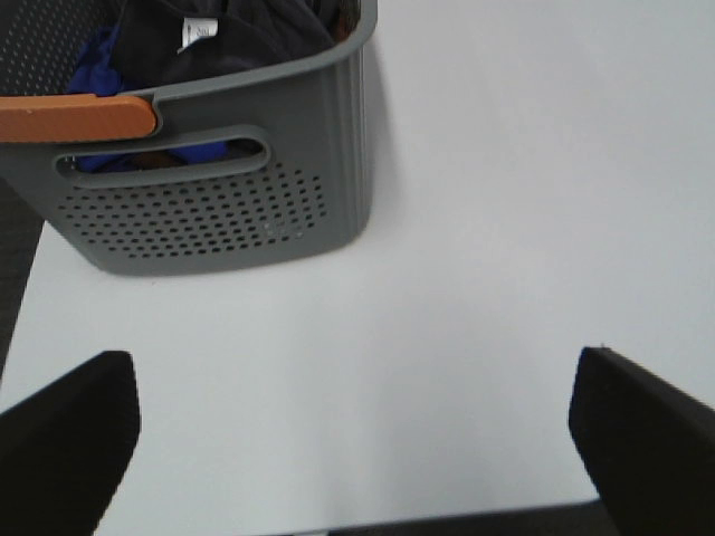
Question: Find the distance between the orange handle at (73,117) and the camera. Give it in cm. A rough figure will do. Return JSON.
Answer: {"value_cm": 27}

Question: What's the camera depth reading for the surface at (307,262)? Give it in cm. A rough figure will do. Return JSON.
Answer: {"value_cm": 44}

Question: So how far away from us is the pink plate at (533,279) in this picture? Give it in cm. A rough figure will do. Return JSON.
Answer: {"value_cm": null}

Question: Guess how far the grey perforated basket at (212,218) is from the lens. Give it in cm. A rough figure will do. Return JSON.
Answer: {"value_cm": 37}

